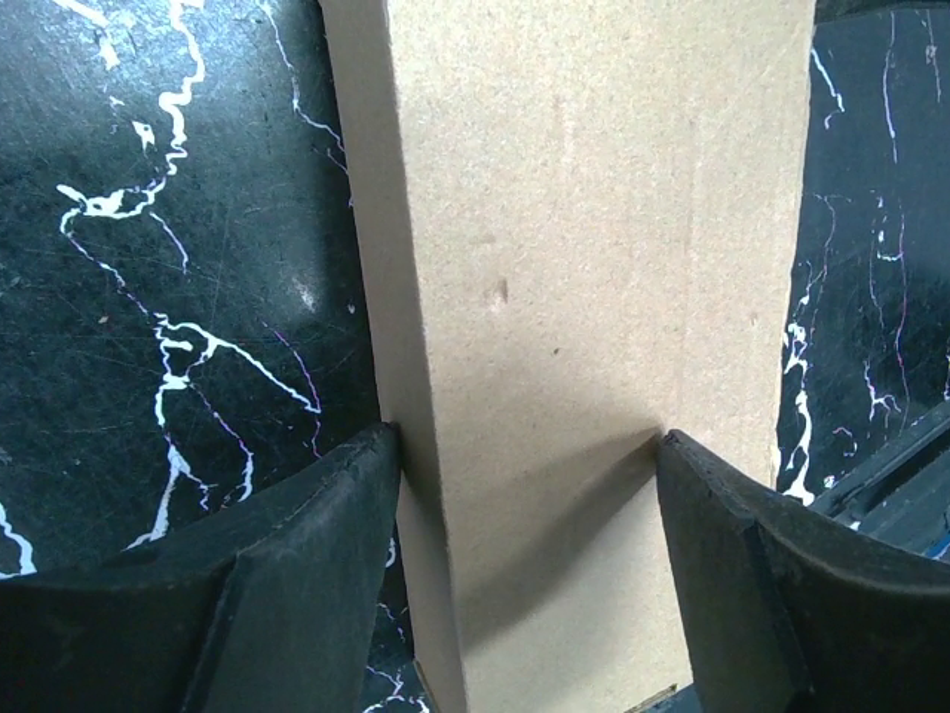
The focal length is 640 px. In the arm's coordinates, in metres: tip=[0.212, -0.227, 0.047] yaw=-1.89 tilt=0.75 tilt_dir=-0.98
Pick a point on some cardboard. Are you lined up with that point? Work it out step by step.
Cardboard: at (576, 132)
Spot straight below the gripper: (525, 438)
Offset right in the image ≈ 0.000 m
Offset up in the image ≈ 0.066 m
Image right, in the arm's axes = (cos(yaw), sin(yaw)) = (cos(-1.89), sin(-1.89)) = (-0.314, -0.949)
Image up, in the arm's axes = (-sin(yaw), cos(yaw)) = (0.949, -0.314)
Move = offset right × image right + offset up × image up = 0.000 × (-0.314, -0.949) + 0.066 × (0.949, -0.314) = (0.063, -0.021) m
Target = tip + move = (0.212, -0.227) + (0.063, -0.021) = (0.275, -0.248) m
Length of the move = √(0.063² + (-0.021)²) = 0.066 m
Lined up (within 0.02 m)? 0.066 ≥ 0.02, so no
